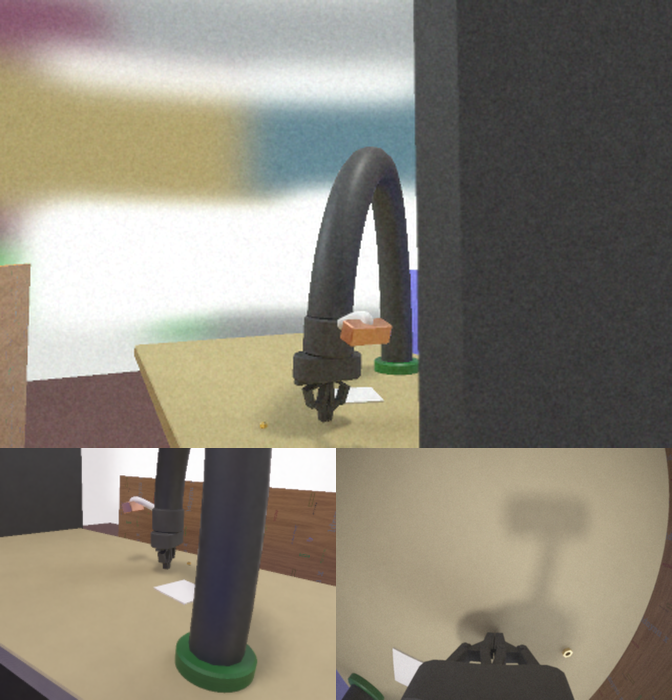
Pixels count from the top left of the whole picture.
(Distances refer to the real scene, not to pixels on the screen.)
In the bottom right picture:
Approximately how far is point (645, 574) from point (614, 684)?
470mm

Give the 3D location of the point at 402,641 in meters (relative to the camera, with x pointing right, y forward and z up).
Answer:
(-0.113, 0.143, -0.076)

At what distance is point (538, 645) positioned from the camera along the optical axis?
0.479 ft

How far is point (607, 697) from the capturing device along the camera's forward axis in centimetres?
35.1

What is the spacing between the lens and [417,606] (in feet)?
0.426

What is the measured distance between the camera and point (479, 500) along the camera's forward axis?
0.350ft

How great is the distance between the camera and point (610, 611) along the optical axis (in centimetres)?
13.9

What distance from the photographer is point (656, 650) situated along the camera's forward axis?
242mm

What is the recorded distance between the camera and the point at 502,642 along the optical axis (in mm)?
122

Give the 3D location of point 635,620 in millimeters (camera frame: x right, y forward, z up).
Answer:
(165, 146, -58)

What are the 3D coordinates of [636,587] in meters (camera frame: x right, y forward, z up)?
(0.145, 0.132, -0.015)

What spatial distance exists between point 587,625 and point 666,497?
0.184 metres

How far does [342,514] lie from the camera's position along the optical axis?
0.099m

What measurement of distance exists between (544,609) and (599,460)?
142 millimetres

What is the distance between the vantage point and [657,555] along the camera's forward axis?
12.2cm
